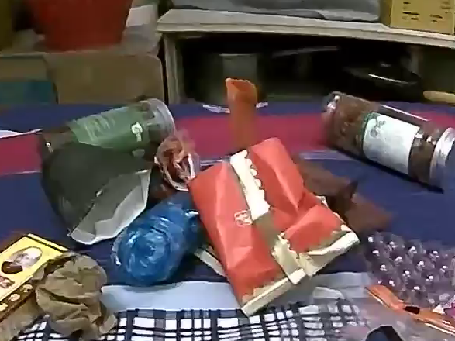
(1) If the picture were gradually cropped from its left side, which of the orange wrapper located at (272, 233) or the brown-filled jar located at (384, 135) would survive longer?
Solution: The brown-filled jar
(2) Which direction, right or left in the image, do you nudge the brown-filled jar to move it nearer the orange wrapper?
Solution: Left
